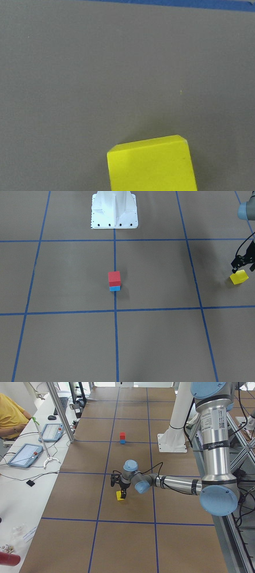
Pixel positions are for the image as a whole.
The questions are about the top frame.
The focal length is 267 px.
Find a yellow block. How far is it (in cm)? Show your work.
Position in the image: (151, 167)
Opposite edges: (109, 177), (192, 166)
Apparent span = √((192 − 109)² + (177 − 166)²) = 84 px
Real span ≈ 5.0 cm
Distance from the camera = focal length × real span / apparent span = 267 × 5.0 / 84 = 15.9 cm
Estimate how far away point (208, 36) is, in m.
0.232
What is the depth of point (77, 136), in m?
0.217
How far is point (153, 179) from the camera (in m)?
0.160
